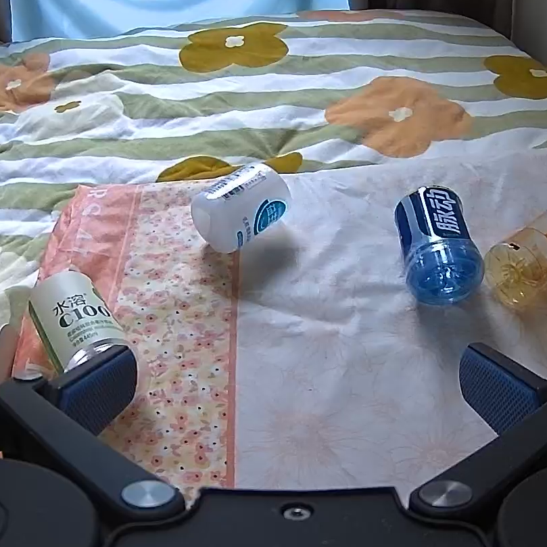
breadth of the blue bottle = 0.056 meters
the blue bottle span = 0.100 meters
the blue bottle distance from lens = 0.380 meters
